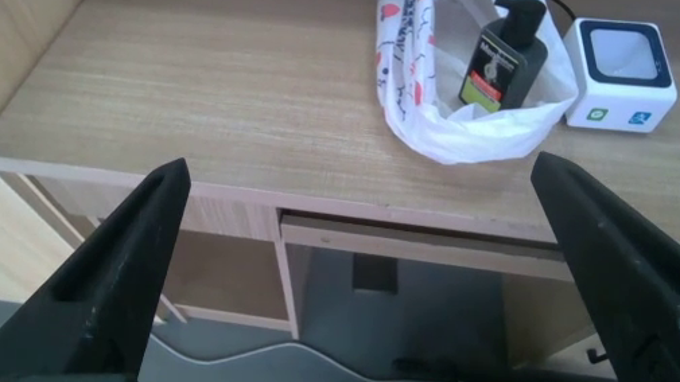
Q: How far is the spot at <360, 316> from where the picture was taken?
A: 1.103 m
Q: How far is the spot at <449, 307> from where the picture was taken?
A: 1.131 m
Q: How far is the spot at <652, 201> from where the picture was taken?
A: 0.484 m
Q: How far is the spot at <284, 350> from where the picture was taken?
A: 1.045 m
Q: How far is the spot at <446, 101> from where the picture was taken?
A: 0.523 m
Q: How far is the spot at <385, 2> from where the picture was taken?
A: 0.547 m
